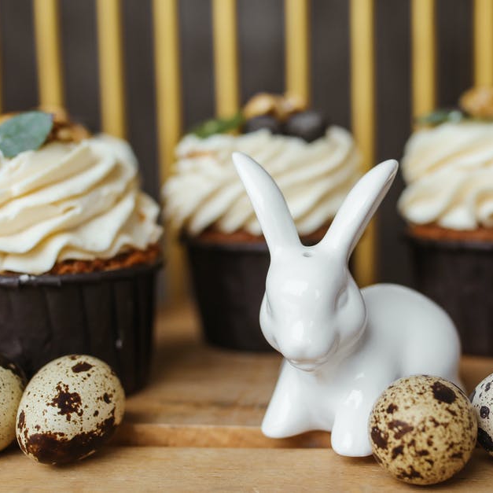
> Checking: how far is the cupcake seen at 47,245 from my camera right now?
12.3 inches
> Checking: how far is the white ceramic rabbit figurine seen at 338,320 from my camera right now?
10.9 inches
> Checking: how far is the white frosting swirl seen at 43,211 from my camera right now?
12.3 inches
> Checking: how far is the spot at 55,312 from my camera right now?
12.5 inches
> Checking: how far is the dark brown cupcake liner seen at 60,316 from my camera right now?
12.5 inches
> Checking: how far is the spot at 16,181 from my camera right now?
12.3 inches
